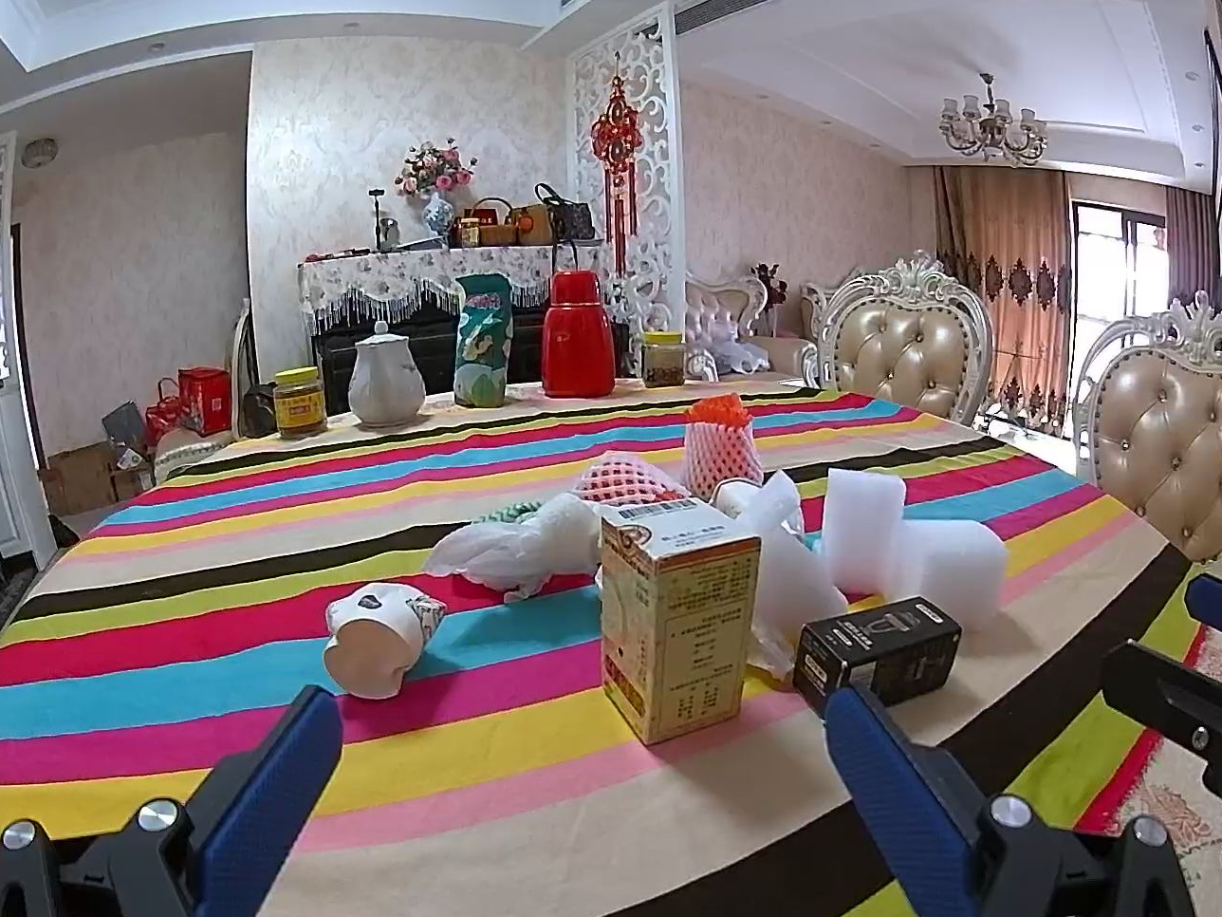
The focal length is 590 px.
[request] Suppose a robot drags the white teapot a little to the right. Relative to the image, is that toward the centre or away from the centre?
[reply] toward the centre
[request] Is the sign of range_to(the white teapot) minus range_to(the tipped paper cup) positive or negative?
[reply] positive
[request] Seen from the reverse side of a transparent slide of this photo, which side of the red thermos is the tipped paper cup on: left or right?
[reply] right
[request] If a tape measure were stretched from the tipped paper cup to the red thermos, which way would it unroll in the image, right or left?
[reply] right
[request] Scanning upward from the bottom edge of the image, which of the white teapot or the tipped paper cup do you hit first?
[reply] the tipped paper cup
